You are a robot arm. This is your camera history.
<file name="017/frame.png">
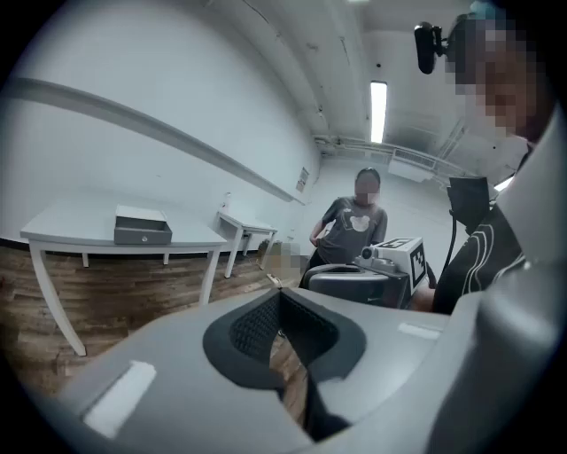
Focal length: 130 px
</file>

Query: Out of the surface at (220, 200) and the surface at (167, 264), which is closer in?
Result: The surface at (167, 264).
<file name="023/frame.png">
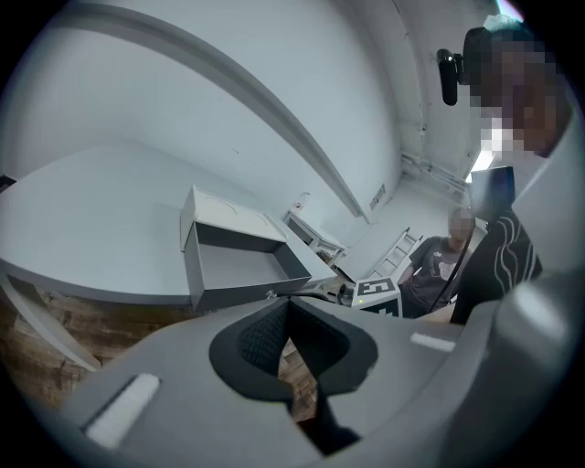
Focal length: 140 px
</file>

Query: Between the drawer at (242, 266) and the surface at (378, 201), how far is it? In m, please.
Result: About 3.06 m.
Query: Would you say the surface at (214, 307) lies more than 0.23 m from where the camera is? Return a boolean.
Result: False
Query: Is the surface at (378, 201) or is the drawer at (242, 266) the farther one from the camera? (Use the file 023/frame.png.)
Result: The surface at (378, 201).
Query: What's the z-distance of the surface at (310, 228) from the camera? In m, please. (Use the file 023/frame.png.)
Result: About 1.40 m.
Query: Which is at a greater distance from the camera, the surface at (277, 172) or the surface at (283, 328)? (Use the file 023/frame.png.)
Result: The surface at (277, 172).
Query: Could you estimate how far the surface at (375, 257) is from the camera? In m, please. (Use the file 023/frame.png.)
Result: About 2.86 m.
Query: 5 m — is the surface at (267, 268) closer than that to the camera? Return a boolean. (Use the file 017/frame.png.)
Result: True
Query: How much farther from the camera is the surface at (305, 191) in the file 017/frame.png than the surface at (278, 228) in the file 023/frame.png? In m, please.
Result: 2.86 m.
